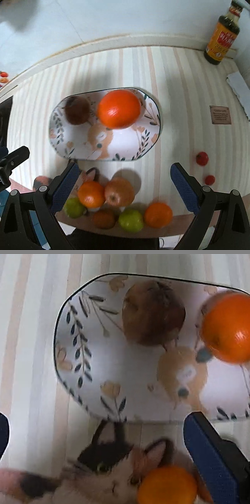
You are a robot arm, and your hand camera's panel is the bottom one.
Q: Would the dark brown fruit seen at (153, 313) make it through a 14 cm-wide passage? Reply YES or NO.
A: YES
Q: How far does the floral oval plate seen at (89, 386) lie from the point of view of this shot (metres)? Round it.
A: 0.26 m
